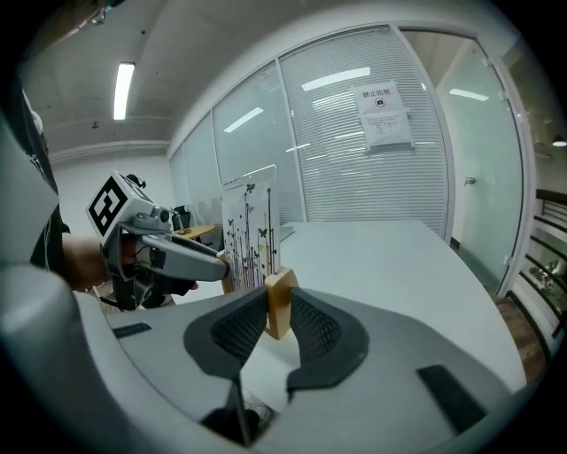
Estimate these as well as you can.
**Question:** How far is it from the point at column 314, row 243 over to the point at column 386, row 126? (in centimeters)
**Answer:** 91.1 cm

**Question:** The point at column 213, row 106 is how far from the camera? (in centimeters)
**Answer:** 139.2 cm

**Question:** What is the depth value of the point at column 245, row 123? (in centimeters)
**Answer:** 120.7 cm

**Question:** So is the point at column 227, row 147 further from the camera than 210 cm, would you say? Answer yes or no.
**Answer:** no

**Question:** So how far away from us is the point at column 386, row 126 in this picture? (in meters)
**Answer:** 0.629 m

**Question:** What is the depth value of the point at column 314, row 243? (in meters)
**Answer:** 0.653 m

